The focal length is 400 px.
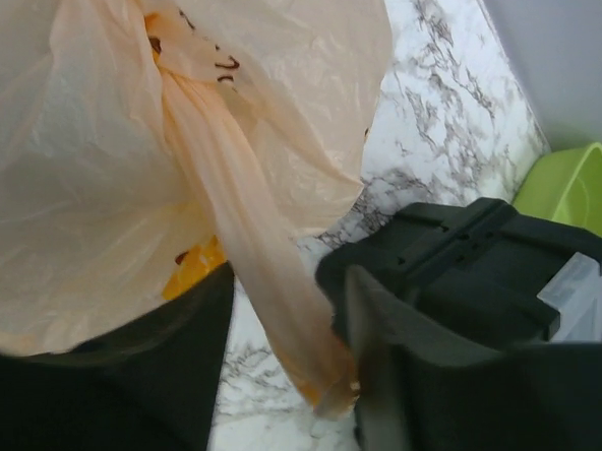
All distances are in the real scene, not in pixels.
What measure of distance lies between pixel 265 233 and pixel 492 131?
0.540 metres

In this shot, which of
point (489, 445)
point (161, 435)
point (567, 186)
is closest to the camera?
point (489, 445)

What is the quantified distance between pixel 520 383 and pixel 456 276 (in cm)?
29.6

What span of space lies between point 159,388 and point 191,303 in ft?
0.103

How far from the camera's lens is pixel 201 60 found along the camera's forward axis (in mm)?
131

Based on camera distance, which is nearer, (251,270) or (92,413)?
(92,413)

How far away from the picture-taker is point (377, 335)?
0.086 metres

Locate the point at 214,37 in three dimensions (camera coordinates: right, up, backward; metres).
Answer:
(-0.028, 0.061, -0.128)

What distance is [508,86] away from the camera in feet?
1.861

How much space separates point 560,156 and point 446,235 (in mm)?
413

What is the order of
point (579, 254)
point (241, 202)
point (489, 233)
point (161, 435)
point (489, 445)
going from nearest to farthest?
1. point (489, 445)
2. point (161, 435)
3. point (241, 202)
4. point (579, 254)
5. point (489, 233)

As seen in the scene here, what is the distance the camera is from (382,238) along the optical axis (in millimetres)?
415

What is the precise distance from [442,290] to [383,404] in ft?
0.778

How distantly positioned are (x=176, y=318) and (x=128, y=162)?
6.5 cm

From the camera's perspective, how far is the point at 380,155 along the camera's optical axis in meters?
0.430

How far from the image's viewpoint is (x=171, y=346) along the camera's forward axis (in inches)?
3.14

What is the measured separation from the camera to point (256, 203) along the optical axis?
12.7 centimetres

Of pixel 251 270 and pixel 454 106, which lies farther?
pixel 454 106

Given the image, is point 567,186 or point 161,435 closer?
point 161,435

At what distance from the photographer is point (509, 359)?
37 mm

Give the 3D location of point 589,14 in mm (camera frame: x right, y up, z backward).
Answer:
(334, 245, -450)

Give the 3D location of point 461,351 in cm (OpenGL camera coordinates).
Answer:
(2.9, -2.3, -7.0)

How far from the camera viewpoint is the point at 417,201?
1.593ft
